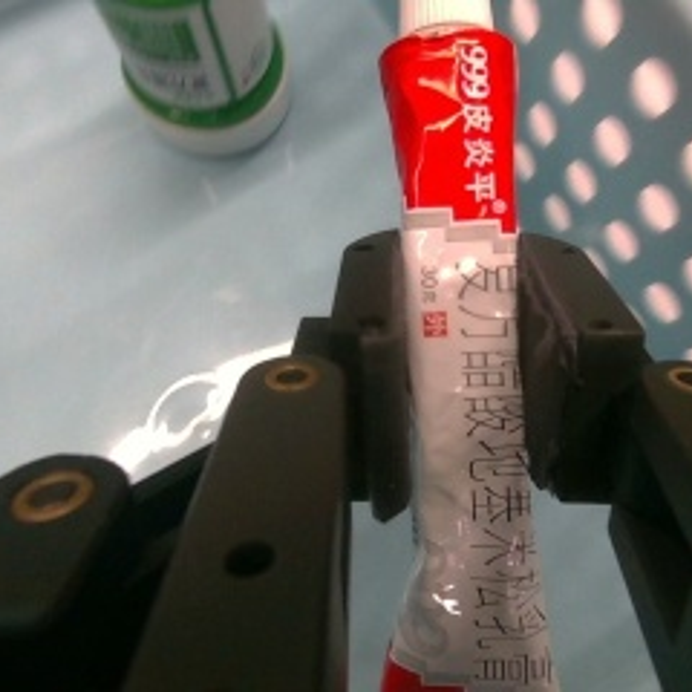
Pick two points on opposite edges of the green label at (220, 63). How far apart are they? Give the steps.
True size ≈ 3.6 cm
Opposite edges: (125, 63), (281, 63)
Apparent size = 281 − 125 = 156 px
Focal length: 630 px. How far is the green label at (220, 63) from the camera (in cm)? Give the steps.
Depth = focal length × true size ÷ apparent size = 630 × 3.6 ÷ 156 = 14.5 cm
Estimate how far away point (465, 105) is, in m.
0.08
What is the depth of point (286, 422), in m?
0.07
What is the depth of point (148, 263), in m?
0.16
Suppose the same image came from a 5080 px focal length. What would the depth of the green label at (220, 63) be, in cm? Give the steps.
Depth = focal length × true size ÷ apparent size = 5080 × 3.6 ÷ 156 = 117.2 cm
